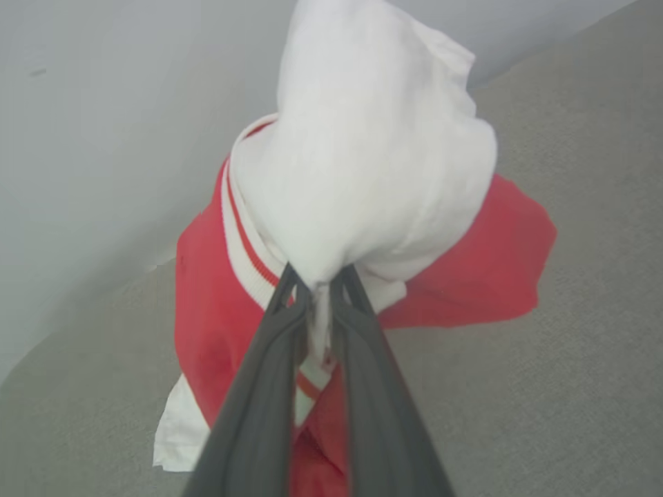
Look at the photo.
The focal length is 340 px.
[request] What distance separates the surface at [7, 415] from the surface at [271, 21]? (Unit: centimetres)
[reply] Roughly 48.6 cm.
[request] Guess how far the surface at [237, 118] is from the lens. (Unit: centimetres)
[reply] Roughly 44.5 cm.
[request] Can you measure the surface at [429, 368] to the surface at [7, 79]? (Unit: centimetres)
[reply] Roughly 45.6 cm.
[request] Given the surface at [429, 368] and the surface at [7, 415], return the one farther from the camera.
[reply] The surface at [7, 415].
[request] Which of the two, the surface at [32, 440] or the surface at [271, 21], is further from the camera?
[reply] The surface at [271, 21].
